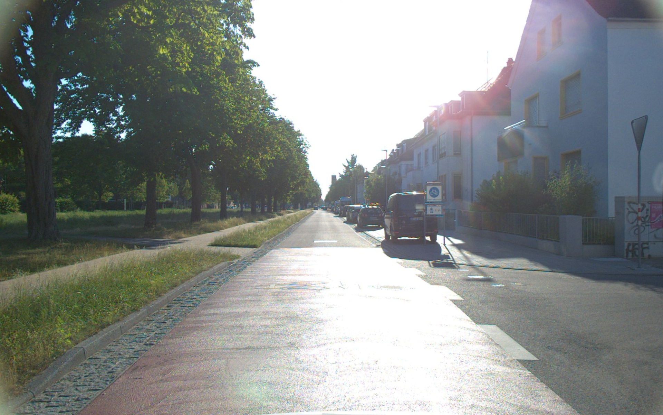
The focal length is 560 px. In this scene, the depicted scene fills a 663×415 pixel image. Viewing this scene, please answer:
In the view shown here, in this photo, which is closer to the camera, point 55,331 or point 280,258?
point 55,331

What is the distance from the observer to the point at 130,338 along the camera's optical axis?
6.41m

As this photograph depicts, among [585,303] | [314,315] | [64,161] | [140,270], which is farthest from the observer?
[64,161]

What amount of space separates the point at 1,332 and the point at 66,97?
2033 centimetres

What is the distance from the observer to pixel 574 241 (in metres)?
16.0

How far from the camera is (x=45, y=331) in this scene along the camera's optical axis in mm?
6108

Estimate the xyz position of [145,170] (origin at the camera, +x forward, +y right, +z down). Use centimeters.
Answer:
(2666, -915, -154)

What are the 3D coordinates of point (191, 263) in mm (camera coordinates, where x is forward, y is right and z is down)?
(12754, -3338, 1300)

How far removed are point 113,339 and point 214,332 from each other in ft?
3.58

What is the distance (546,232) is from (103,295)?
555 inches

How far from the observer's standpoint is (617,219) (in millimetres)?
15920

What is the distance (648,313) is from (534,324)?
2214mm

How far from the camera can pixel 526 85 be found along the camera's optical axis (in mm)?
27372

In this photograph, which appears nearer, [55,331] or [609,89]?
[55,331]

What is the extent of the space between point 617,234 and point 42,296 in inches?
584

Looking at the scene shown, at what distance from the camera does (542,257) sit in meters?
15.7

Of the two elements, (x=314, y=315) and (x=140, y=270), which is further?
(x=140, y=270)

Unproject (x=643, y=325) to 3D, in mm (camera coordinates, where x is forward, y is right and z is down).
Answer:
(7394, 4068, 1536)

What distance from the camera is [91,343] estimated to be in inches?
226

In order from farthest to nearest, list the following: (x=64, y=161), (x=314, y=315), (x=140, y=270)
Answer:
(x=64, y=161), (x=140, y=270), (x=314, y=315)

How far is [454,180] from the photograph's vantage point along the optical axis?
4360 cm

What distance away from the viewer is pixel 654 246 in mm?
15554

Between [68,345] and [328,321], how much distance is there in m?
2.96
